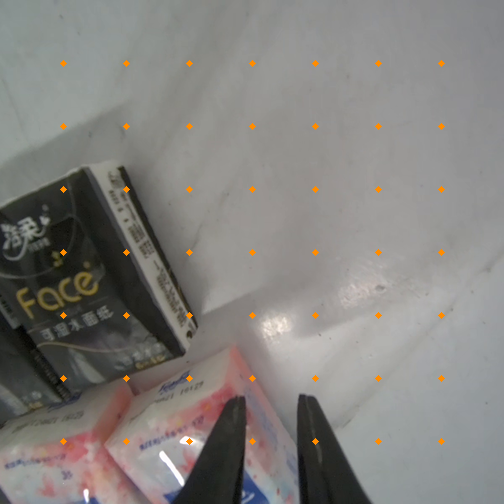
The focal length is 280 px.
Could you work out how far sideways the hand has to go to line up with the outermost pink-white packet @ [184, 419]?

30 mm left.

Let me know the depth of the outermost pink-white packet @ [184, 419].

Approx. 95 mm.

